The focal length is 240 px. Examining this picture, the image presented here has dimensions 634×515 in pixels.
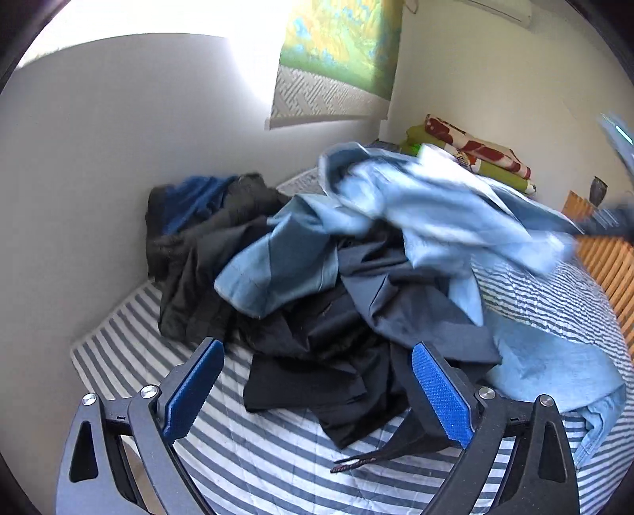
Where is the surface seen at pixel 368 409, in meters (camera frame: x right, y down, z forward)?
(0.051, 0.138, 0.208)

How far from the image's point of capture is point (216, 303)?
0.293 metres

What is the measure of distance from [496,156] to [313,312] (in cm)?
144.6

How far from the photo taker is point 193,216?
35.8 centimetres

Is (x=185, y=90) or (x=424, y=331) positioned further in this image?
(x=185, y=90)

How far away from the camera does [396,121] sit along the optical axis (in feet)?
4.950

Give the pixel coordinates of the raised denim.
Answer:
(436, 206)

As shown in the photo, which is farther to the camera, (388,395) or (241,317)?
(241,317)

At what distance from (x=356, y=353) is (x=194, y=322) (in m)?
0.191

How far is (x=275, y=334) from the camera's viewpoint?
0.236m

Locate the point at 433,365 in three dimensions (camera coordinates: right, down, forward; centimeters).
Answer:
(4.8, 3.9, 8.5)

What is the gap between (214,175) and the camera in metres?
0.449

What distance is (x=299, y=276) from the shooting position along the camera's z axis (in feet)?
0.883

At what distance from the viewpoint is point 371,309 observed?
0.693 feet

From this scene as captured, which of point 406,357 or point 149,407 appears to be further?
point 406,357

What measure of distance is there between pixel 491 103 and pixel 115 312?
84.08 inches

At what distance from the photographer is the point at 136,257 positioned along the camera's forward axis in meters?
0.337

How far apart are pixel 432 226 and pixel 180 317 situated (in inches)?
11.79
